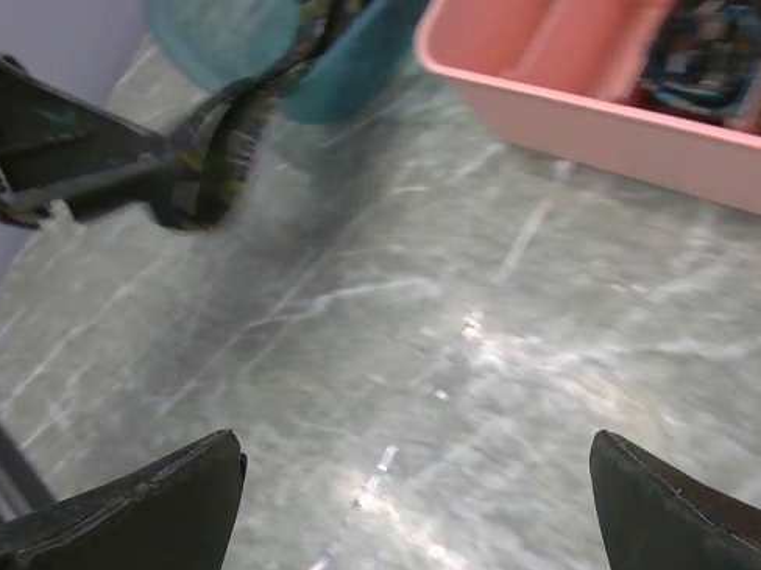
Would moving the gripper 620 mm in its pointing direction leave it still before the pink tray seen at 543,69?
Nope.
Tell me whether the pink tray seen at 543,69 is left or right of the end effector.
Right.
